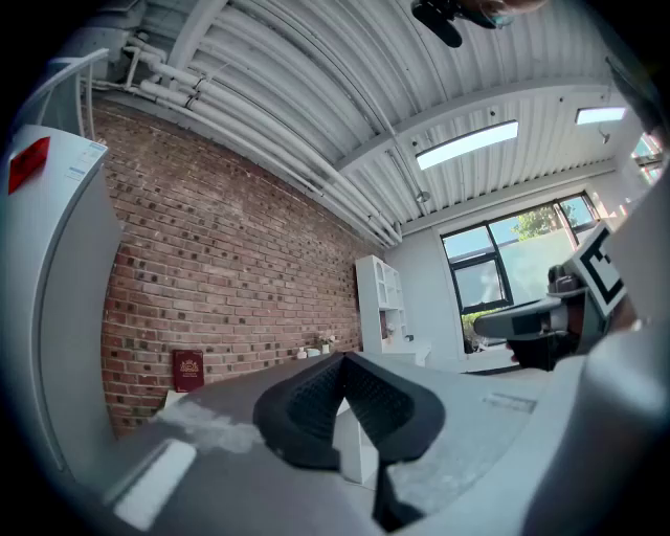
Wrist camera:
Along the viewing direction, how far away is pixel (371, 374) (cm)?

Its depth is about 7.9 cm.

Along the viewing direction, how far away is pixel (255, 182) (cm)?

Its depth is about 118.7 cm.

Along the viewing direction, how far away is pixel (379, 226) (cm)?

Its depth is about 243.1 cm.

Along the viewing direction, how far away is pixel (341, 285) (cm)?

Its depth is about 179.0 cm.

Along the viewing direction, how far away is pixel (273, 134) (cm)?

Its depth is about 109.9 cm.

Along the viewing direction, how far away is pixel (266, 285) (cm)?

Its depth is about 108.6 cm.

